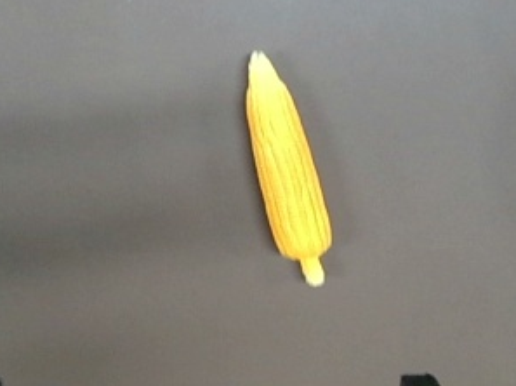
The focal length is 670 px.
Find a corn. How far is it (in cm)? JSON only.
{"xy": [297, 214], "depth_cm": 56.1}
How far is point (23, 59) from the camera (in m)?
0.57
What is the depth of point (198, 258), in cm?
61.1
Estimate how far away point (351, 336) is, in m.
0.63
